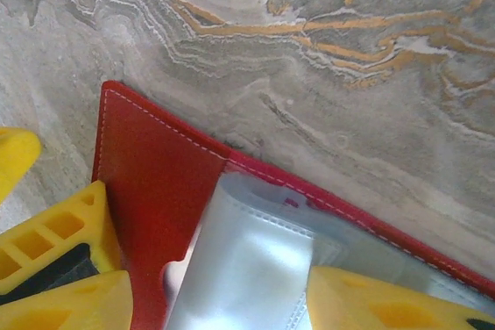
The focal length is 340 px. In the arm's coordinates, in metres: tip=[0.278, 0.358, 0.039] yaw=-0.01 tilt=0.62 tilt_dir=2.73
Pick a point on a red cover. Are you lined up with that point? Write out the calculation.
Red cover: pixel (159, 167)
Spot straight below the gripper: (232, 272)
Error right in the image ≈ -0.035 m
Error up in the image ≈ 0.026 m
Image right, in the arm's axes = (cos(yaw), sin(yaw)) = (cos(-0.01), sin(-0.01)) = (1.000, -0.010)
Image up, in the arm's axes = (-sin(yaw), cos(yaw)) = (0.010, 1.000)
Move = error right × image right + error up × image up = -0.035 × (1.000, -0.010) + 0.026 × (0.010, 1.000) = (-0.035, 0.026) m
Goal = tip + move = (0.278, 0.358) + (-0.035, 0.026) = (0.243, 0.384) m
Distance to move = √((-0.035)² + 0.026²) = 0.044 m
Lined up (within 0.02 m)? 0.044 ≥ 0.02, so no
